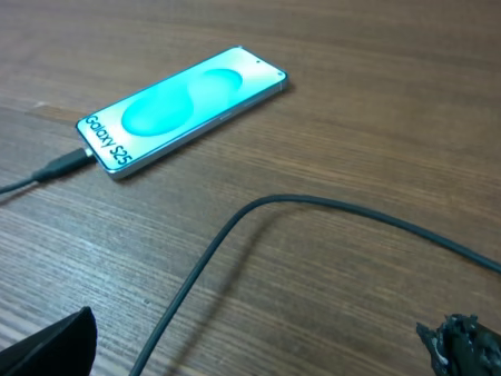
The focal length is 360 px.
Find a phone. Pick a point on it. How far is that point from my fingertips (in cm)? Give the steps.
Where the fingertips would meet: pixel (269, 331), depth ≈ 9.5 cm
Phone: pixel (131, 132), depth ≈ 23.7 cm
Forward = object depth - fingertip depth = 23.7 - 9.5 = 14.2 cm
Right of the fingertips ≈ -9.1 cm
Down from the fingertips ≈ -7.9 cm
Distance = sqrt(forward^2 + right^2 + down^2) = sqrt(14.2^2 + (-9.1)^2 + (-7.9)^2) = 18.6 cm
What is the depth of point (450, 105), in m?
0.25
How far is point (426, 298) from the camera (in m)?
0.17
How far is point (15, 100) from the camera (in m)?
0.29
